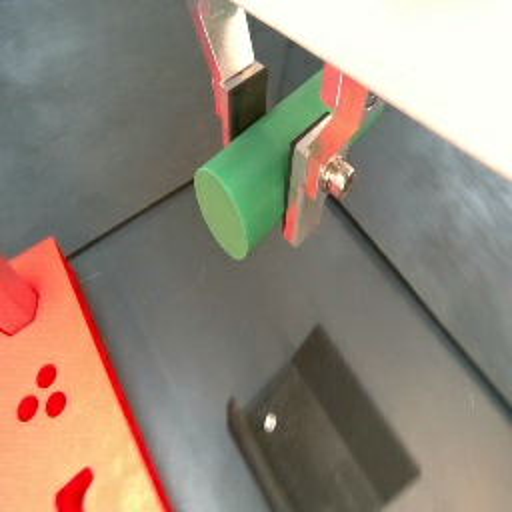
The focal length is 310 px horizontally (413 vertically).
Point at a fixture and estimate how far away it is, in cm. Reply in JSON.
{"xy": [331, 431], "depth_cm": 28.2}
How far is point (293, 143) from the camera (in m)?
0.125
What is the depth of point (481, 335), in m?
0.311
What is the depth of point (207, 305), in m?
0.331
